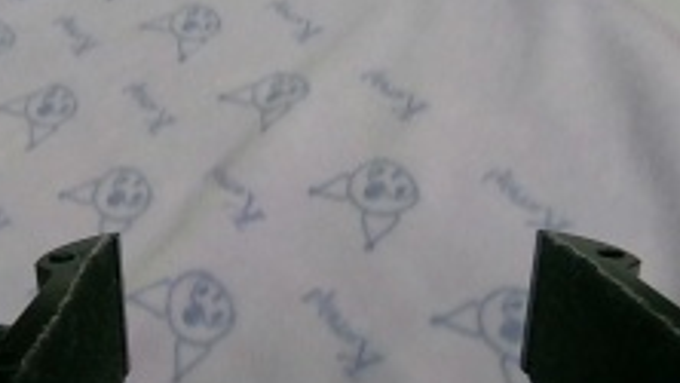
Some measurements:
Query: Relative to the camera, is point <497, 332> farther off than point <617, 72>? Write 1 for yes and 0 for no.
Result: 0
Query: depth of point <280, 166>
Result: approximately 20 cm
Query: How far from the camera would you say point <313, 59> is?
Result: approximately 22 cm
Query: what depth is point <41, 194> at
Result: approximately 20 cm
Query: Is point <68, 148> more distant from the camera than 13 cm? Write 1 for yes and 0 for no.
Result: 1
